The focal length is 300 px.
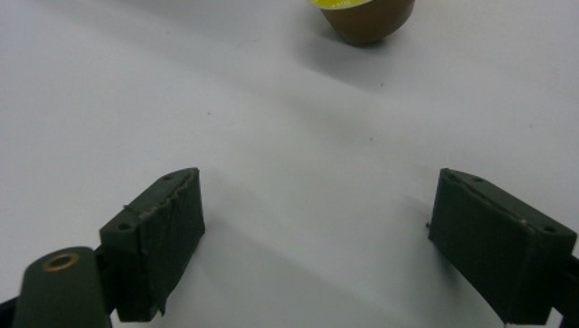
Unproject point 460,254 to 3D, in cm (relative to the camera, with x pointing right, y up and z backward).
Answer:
(4.4, -2.3, -7.6)

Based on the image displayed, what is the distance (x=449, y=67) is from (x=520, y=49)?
0.135 feet

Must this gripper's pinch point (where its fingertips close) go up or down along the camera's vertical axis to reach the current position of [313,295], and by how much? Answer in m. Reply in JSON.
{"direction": "down", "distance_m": 0.035}

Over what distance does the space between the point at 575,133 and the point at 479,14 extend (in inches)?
3.15

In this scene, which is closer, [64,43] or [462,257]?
[462,257]

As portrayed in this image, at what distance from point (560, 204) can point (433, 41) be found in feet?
0.300

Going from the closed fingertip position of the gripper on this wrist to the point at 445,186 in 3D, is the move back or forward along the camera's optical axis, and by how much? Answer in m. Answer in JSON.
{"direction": "back", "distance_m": 0.032}

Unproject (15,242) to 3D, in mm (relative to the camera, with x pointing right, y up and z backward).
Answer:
(-94, -27, -102)

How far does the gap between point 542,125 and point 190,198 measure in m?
0.144

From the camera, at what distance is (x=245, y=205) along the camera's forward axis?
0.108 metres

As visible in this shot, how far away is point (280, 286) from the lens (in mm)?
95

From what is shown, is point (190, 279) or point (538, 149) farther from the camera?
point (538, 149)

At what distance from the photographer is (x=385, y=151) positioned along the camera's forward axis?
0.390 ft

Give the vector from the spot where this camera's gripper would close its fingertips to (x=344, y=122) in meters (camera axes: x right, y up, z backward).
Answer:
(0.015, 0.024, -0.013)

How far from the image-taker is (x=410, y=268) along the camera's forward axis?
0.320 feet

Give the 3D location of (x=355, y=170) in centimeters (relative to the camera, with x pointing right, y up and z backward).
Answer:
(2.6, -0.2, -11.5)

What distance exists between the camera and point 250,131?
0.405ft

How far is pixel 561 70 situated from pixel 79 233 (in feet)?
0.715

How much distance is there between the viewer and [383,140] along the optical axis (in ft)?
0.398

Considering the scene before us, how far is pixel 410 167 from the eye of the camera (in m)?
0.115

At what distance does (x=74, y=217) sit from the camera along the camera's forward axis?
0.106 meters

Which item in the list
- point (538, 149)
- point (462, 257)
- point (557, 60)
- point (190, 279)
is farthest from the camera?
point (557, 60)

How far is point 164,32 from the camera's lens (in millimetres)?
154

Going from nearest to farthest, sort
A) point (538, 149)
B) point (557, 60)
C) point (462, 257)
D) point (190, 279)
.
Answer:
point (462, 257)
point (190, 279)
point (538, 149)
point (557, 60)

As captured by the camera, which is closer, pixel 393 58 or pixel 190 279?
pixel 190 279

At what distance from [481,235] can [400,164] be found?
50 millimetres

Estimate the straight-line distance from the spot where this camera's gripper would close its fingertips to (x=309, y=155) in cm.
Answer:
1.2
